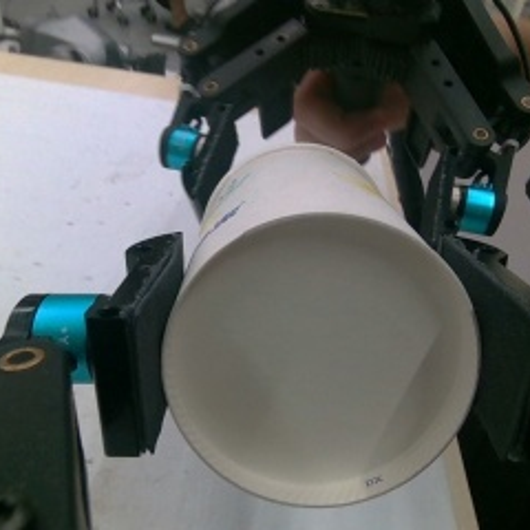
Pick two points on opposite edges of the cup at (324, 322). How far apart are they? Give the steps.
True size ≈ 5.2 cm
Edges: (189, 440), (421, 239)
Size in the image = sqrt((421 - 189)^2 + (440 - 239)^2) = 307 px
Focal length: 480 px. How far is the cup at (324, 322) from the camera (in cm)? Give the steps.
Depth = focal length * true size / size in the image = 480 * 5.2 / 307 = 8.1 cm
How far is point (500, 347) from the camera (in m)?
0.083
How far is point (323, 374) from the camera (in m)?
0.081
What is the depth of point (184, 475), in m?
0.197
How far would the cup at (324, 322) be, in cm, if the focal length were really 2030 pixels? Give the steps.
Depth = focal length * true size / size in the image = 2030 * 5.2 / 307 = 34.4 cm
